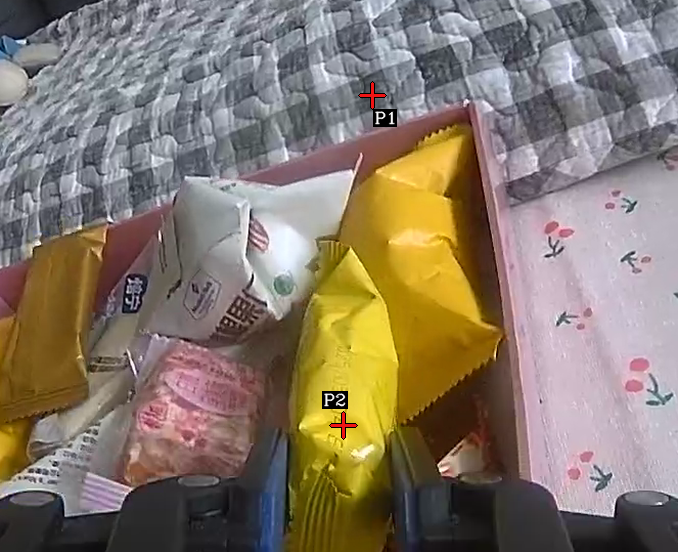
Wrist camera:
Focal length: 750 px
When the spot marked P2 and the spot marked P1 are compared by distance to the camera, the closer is the spot marked P2.
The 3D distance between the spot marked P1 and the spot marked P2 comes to 21.1 cm.
